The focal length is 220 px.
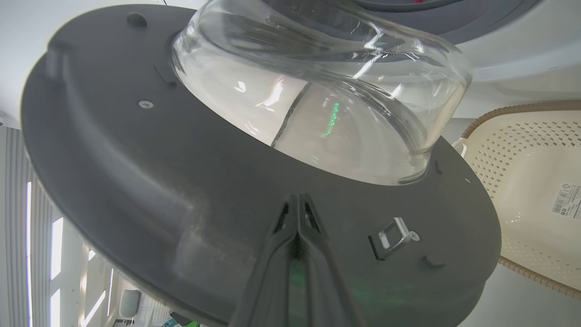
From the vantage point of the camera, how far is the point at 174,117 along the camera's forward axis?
126 mm

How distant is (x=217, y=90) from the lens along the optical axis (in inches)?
5.77

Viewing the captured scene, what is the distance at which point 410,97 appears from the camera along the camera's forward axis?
192mm

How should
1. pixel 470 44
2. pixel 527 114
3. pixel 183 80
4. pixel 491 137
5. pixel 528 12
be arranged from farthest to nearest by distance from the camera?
pixel 491 137, pixel 527 114, pixel 470 44, pixel 528 12, pixel 183 80

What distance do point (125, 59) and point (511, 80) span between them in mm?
427

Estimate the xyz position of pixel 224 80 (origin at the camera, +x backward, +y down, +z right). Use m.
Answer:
(-0.150, -0.069, -0.044)

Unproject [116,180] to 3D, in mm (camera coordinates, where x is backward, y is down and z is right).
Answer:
(-104, -1, -82)

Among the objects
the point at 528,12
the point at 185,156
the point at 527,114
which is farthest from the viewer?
the point at 527,114

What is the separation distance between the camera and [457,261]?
146 millimetres

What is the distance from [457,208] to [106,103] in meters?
0.254

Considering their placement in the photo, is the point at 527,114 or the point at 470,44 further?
the point at 527,114

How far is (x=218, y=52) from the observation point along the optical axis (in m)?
0.157

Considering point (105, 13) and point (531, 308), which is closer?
point (105, 13)

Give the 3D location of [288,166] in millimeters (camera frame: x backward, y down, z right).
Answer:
(-142, -10, -1)

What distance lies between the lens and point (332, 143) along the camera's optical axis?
167 mm

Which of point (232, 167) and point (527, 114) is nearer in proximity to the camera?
point (232, 167)

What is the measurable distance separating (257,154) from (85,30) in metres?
0.137

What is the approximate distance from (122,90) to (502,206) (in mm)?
618

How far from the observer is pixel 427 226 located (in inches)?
6.17

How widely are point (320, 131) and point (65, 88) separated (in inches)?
5.97

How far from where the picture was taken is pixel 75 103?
0.110 metres

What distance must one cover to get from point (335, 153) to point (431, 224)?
8.6cm

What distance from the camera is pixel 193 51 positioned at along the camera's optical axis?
15.3 centimetres
